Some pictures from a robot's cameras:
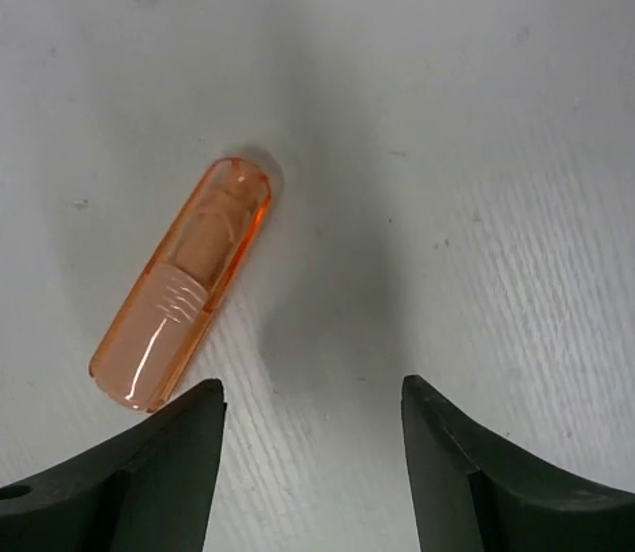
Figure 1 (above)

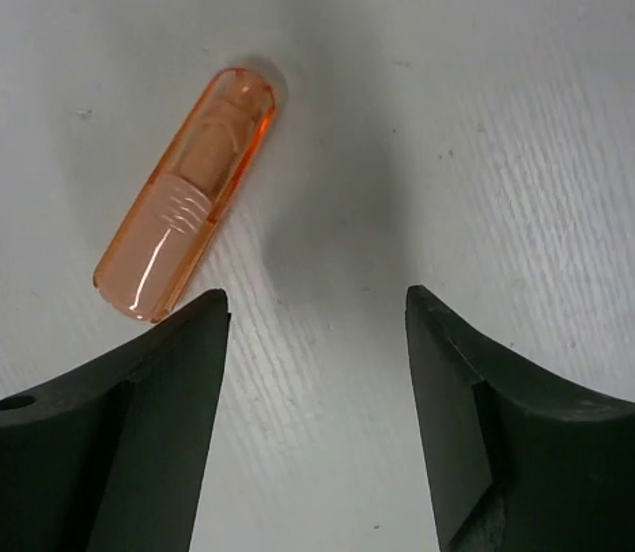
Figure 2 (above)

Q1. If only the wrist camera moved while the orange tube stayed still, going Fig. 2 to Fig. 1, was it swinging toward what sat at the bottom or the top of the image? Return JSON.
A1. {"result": "the top"}

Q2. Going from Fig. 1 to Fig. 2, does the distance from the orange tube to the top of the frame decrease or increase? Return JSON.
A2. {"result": "decrease"}

